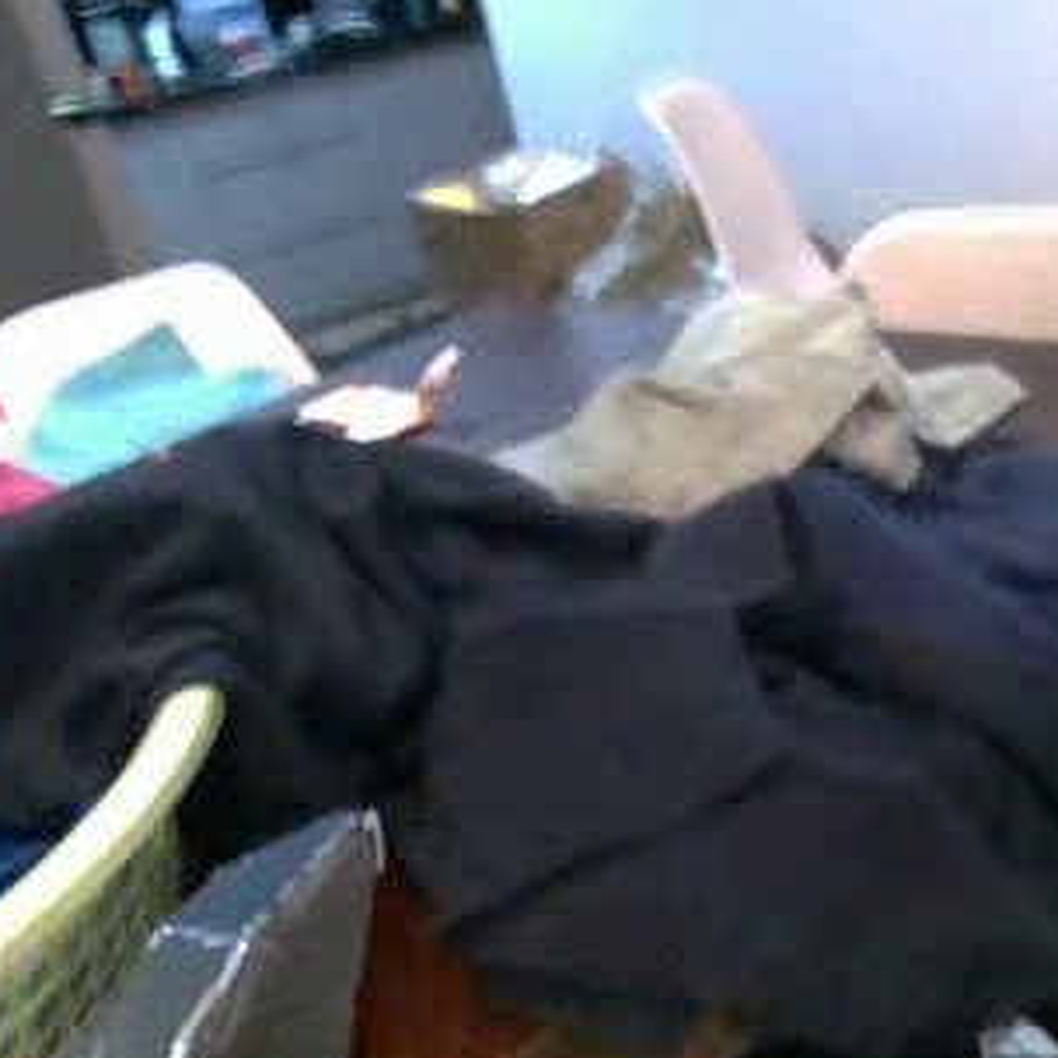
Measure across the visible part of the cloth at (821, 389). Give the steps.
Physical span: about 20.5 cm
Edges: (566, 422), (996, 368)
Apparent span = sqrt((996 - 566)^2 + (422 - 368)^2) = 433 px
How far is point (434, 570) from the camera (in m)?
0.431
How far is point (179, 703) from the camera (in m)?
0.359
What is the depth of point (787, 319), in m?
0.604
